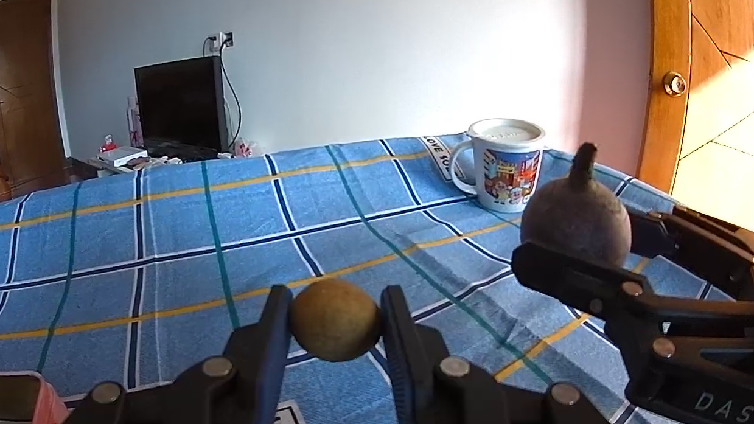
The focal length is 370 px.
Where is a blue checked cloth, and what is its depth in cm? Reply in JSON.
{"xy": [128, 279], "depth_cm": 29.2}
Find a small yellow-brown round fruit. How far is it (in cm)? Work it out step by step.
Pixel: (334, 320)
Edge pixels: (304, 289), (365, 351)
Size in pixels = sqrt((365 - 304)^2 + (351 - 289)^2) = 87 px
Physical size: about 2.6 cm
Distance from the camera = focal length * physical size / size in pixels = 370 * 2.6 / 87 = 11.1 cm
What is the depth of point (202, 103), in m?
1.556
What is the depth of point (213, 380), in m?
0.072
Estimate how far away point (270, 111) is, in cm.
157.5
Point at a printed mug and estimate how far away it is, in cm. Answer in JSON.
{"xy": [506, 147], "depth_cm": 37.5}
